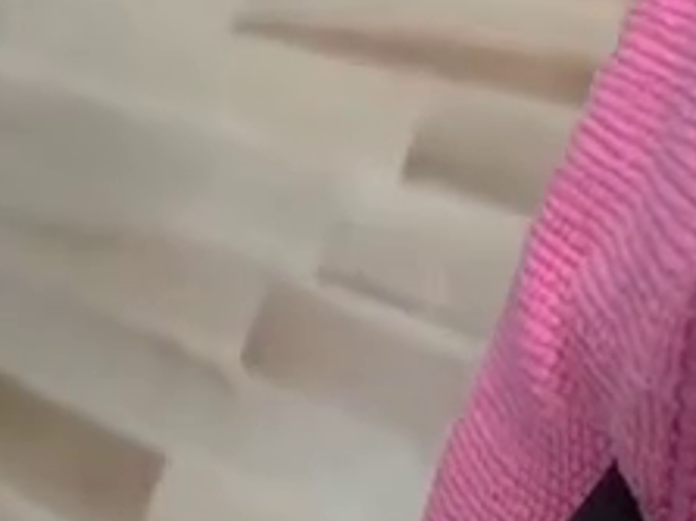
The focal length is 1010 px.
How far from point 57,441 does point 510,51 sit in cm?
26.0

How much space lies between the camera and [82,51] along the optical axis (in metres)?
0.530

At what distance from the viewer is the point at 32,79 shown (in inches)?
21.45

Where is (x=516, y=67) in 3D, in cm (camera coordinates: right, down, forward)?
(6.6, -7.4, 39.1)

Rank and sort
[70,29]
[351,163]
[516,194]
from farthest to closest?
1. [70,29]
2. [351,163]
3. [516,194]

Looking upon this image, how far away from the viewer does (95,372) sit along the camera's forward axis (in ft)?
1.559

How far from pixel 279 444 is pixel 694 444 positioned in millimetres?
341

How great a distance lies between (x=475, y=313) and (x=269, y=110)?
0.139 meters

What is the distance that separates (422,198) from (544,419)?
297 mm

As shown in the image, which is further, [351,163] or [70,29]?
[70,29]

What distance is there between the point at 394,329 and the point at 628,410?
1.010ft

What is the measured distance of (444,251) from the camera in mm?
390

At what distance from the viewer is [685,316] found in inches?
3.12

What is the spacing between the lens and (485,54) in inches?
15.76

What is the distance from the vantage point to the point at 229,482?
42.1 centimetres

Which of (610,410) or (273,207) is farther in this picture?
(273,207)

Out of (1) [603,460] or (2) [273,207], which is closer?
(1) [603,460]

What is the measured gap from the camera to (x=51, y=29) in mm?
545

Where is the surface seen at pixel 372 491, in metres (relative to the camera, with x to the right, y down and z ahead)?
(0.010, 0.087, 0.382)

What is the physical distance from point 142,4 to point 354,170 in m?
0.156

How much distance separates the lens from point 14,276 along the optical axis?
0.519 meters

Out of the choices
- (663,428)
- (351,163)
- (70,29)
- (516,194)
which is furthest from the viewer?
(70,29)

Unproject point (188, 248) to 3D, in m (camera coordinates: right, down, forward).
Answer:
(-0.065, -0.004, 0.462)
